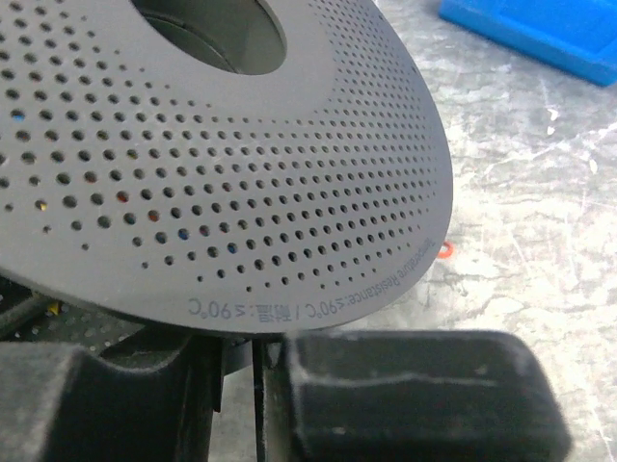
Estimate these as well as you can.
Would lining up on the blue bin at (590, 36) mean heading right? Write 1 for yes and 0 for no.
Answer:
1
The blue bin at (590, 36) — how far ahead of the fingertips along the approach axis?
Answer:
Still 16.7 cm.
